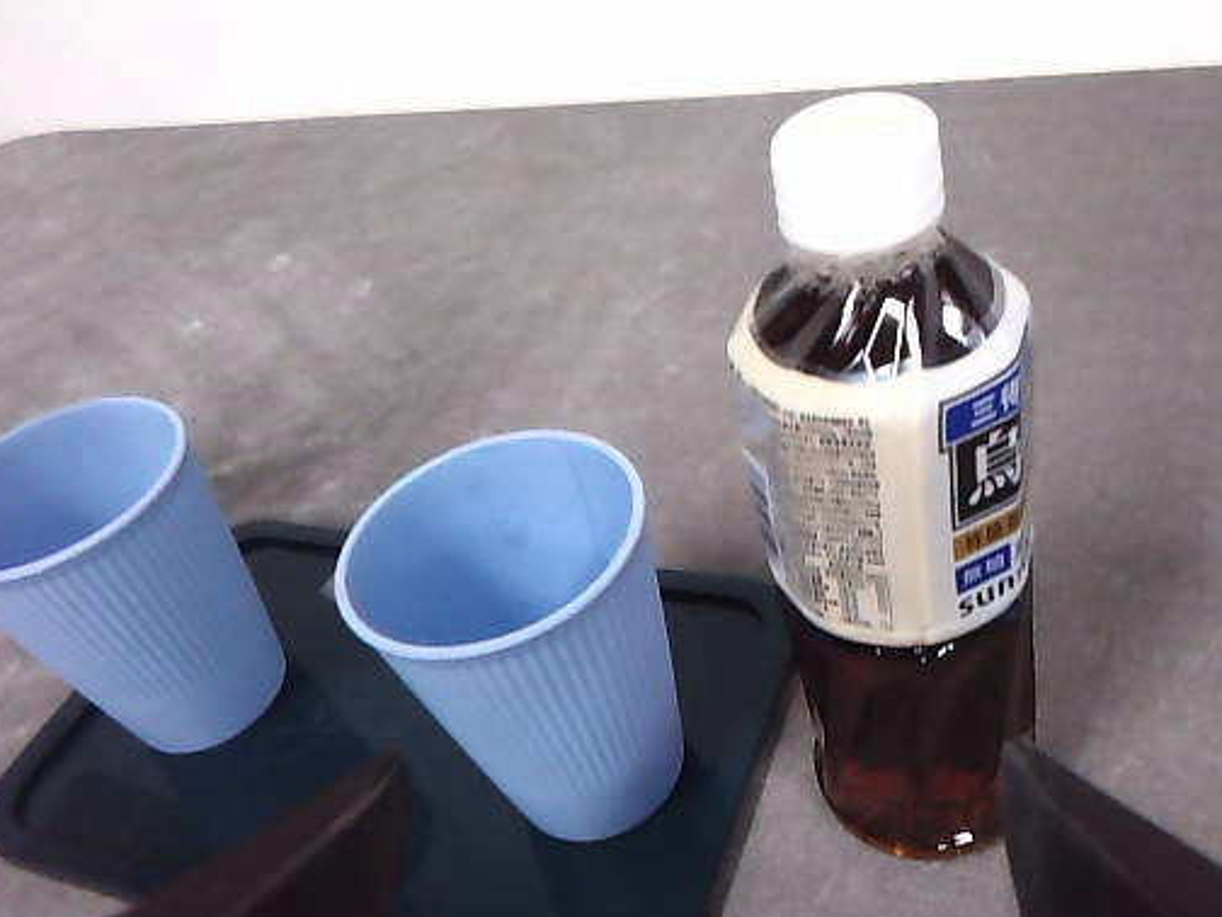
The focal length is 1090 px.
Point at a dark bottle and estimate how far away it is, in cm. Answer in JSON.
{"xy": [891, 491], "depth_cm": 21.3}
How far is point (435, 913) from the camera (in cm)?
32.4
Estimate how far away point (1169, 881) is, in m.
0.089
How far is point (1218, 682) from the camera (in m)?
0.336
